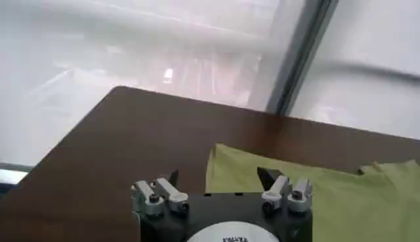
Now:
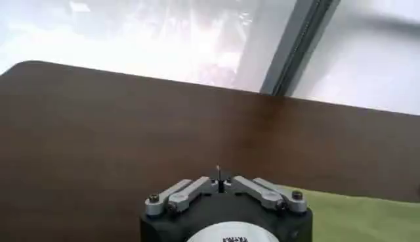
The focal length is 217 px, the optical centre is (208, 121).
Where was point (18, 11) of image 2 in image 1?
[108, 57]
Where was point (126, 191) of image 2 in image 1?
[178, 149]
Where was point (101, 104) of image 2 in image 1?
[160, 110]
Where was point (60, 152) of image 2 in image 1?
[143, 130]
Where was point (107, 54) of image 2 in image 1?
[156, 84]
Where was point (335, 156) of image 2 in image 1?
[302, 147]
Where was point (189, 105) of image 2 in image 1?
[211, 114]
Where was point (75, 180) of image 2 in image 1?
[153, 142]
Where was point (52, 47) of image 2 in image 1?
[122, 78]
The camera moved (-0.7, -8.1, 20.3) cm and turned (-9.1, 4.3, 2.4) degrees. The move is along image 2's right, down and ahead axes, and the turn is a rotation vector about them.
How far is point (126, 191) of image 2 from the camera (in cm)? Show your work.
Match in image 1: (178, 149)
Lens distortion: small
With the camera's turn undone = (178, 149) rotated by (9.1, -4.3, -2.4) degrees = (162, 116)
Shift in y = 116 - 191 = -75 px
Pixels from centre = 116 - 121 = -5 px
Depth = (focal length * move down - pixels from centre * move ahead) / shift = (217 * (-8.1) - (-5) * 20.3) / (-75) = (-1757.7 - (-101.5)) / (-75) = -1656.2 / (-75) = 22.1 cm
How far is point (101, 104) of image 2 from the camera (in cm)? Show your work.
Match in image 1: (160, 110)
Lens distortion: small
With the camera's turn undone = (160, 110) rotated by (9.1, -4.3, -2.4) degrees = (140, 77)
Shift in x = 140 - 101 = 39 px
Pixels from centre = 140 - 208 = -68 px
Depth = (focal length * move right - pixels from centre * move ahead) / shift = (217 * (-0.7) - (-68) * 20.3) / 39 = (-151.9 - (-1380.4)) / 39 = 1228.5 / 39 = 31.5 cm
